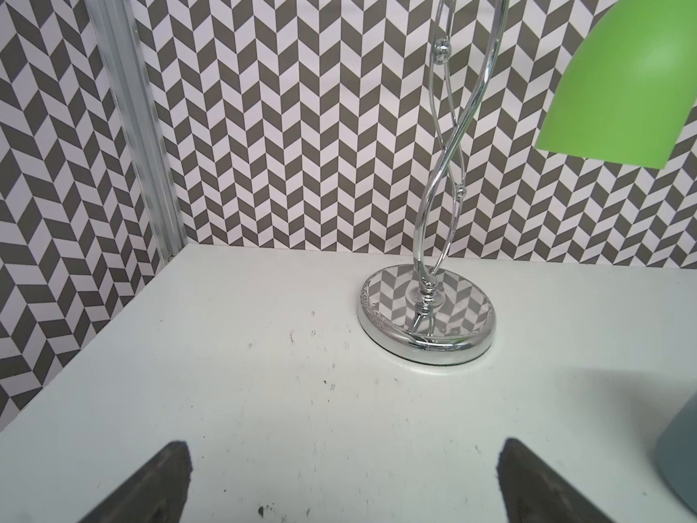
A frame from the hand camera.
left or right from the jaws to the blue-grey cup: Right
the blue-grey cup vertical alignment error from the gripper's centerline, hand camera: Down 10 cm
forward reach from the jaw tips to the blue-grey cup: 7 cm
